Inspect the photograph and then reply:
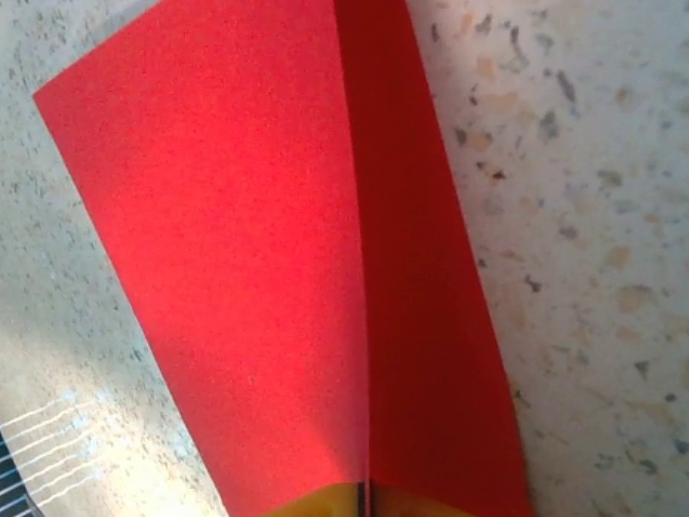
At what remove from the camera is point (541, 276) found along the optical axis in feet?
0.218

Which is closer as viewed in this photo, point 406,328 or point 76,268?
point 406,328

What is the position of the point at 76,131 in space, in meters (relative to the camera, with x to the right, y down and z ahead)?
(-0.066, -0.031, 0.146)

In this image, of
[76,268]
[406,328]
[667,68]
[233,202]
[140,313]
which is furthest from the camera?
[76,268]

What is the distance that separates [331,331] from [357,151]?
0.117ft

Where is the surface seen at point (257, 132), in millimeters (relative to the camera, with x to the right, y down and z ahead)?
(-14, -20, 94)

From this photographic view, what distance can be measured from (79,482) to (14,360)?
9.0 cm

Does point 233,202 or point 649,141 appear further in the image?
point 233,202

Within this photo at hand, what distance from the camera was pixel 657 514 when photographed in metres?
0.064

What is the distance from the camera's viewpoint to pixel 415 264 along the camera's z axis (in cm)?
7.4

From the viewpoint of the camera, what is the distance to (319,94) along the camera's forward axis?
0.081 metres

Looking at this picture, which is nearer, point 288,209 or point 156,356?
point 288,209

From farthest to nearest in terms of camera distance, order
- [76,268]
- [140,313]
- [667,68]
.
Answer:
1. [76,268]
2. [140,313]
3. [667,68]

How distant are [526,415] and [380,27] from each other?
5.1 cm

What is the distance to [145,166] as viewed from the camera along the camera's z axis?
126 mm

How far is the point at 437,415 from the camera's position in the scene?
0.078 m

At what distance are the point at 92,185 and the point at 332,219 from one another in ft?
0.298

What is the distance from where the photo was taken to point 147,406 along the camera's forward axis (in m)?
0.195

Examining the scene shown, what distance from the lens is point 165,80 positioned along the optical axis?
0.357ft

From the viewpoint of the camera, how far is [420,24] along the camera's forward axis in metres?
0.068

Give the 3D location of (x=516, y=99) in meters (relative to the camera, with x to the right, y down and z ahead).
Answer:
(0.018, -0.017, 0.062)

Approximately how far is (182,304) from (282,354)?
0.037 m
